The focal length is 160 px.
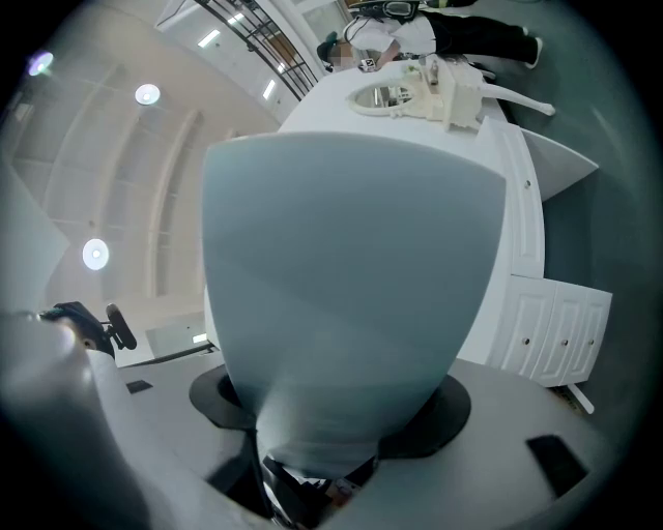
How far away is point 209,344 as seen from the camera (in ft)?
7.182

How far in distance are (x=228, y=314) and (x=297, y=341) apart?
0.025 meters

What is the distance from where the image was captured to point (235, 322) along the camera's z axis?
4.7 cm

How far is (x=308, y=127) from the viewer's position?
1.381 metres

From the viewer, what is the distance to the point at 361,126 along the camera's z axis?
1.132 m

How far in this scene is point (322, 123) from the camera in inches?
51.29

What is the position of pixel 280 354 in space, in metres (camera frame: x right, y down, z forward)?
(-0.018, 0.031, 0.049)

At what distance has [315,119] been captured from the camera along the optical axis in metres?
1.347

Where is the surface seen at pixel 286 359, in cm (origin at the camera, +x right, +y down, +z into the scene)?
(-1.6, 3.4, 5.0)

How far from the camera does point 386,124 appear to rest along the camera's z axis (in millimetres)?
1033

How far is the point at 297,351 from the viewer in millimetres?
48

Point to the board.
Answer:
(341, 300)
